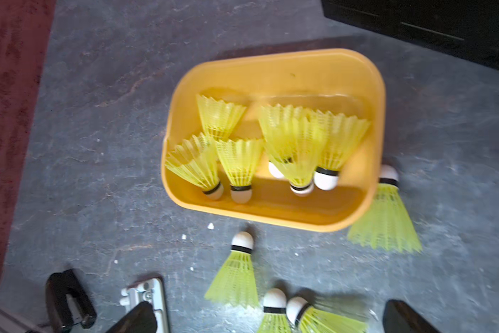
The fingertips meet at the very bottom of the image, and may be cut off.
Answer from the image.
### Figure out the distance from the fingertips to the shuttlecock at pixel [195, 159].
7.9 inches

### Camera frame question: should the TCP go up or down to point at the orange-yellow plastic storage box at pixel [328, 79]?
Up

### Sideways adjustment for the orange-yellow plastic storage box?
2.6 inches right

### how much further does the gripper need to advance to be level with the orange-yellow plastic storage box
8.9 inches

